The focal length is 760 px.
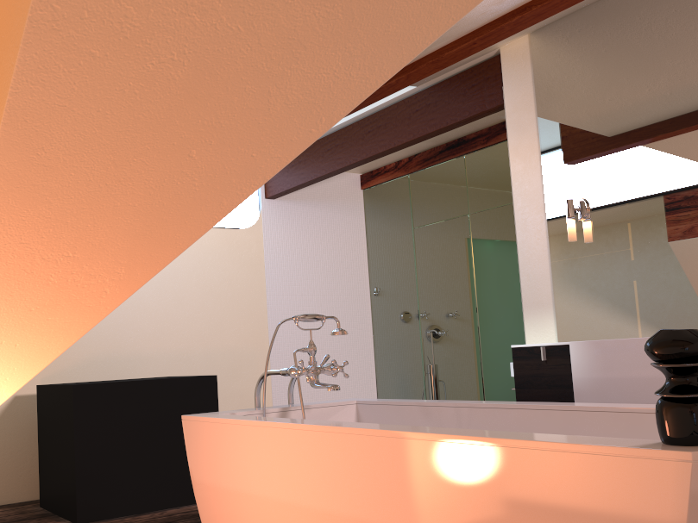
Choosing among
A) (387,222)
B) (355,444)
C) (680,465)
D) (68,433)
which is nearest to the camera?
(680,465)

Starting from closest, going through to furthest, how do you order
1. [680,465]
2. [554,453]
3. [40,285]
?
[680,465]
[554,453]
[40,285]

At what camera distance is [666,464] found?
1257mm

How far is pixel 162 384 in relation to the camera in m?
4.59

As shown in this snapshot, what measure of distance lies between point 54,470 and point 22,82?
151 inches

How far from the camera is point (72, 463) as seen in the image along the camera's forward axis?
14.1 ft

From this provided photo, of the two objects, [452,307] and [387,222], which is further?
[387,222]

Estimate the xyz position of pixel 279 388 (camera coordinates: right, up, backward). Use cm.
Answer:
(-57, -105, -630)

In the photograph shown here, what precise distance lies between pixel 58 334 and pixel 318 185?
16.6 ft

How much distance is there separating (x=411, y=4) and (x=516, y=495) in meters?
0.99

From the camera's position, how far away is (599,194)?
3704mm

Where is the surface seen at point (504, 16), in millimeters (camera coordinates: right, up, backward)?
(583, 916, -2889)

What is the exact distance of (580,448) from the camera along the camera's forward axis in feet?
4.60

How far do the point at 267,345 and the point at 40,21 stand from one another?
520 cm

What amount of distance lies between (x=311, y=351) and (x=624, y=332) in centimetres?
157

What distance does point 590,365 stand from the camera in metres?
3.18

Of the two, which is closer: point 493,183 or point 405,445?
point 405,445

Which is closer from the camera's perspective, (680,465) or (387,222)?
(680,465)

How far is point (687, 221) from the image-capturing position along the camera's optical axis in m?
3.31

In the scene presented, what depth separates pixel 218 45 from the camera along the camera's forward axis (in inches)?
53.1

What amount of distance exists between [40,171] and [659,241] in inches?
110

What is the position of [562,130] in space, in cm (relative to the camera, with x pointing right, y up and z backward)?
(110, 67, -392)

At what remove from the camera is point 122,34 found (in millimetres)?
1270
